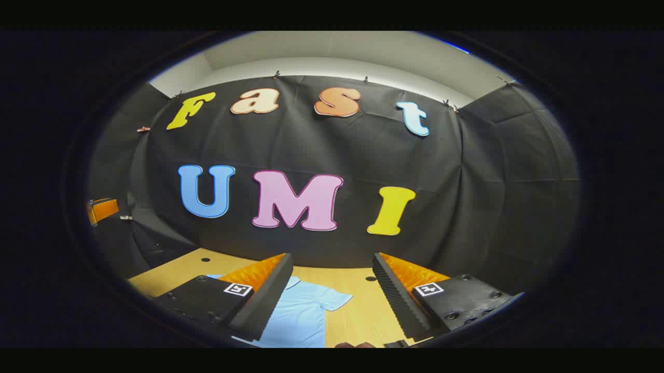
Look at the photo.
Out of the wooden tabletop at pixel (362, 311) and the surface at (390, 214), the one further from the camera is the surface at (390, 214).
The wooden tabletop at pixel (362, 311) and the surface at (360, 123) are 92 centimeters apart.
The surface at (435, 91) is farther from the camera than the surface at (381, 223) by 22 centimeters.
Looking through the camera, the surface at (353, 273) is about 83 centimeters away.
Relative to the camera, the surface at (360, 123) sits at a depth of 69 centimeters.
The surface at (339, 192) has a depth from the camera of 70 centimeters.
